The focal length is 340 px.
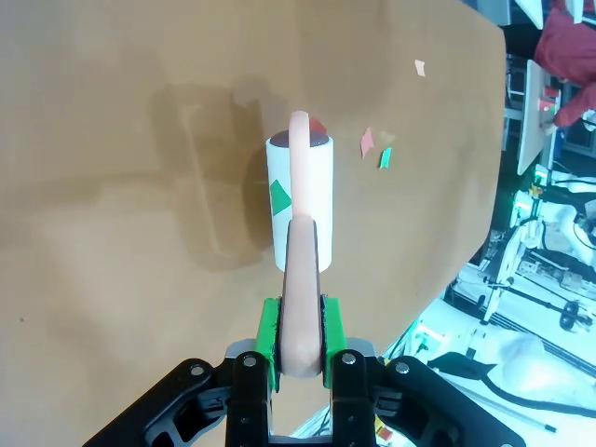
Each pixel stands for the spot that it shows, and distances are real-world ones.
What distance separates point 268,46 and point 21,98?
17.4 centimetres

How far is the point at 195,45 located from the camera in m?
0.190

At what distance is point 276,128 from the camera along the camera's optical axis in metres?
0.257

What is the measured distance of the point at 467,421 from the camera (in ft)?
0.246

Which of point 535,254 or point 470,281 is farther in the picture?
point 535,254

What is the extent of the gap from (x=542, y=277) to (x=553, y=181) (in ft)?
7.755

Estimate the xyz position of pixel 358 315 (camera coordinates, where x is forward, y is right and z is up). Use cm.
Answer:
(44.2, 8.3, -11.7)

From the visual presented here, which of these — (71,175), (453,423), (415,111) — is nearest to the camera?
(453,423)

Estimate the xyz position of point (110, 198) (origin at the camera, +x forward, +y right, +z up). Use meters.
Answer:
(0.184, -0.114, 0.018)

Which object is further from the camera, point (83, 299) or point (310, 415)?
point (310, 415)

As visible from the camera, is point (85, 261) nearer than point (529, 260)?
Yes

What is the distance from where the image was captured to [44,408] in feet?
0.564

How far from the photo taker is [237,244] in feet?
0.869

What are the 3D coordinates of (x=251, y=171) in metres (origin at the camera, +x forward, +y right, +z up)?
(0.254, -0.035, 0.043)

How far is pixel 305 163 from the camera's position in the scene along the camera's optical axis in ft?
0.554

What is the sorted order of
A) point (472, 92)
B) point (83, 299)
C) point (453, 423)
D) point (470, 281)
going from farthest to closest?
point (470, 281) → point (472, 92) → point (83, 299) → point (453, 423)

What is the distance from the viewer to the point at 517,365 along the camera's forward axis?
66.4cm

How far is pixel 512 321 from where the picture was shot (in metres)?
3.212

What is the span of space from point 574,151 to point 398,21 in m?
4.546

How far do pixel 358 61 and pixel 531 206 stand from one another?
173.8 cm

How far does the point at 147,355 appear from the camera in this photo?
0.231 meters

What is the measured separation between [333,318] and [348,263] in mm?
260

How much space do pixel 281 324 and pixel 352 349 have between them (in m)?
0.029
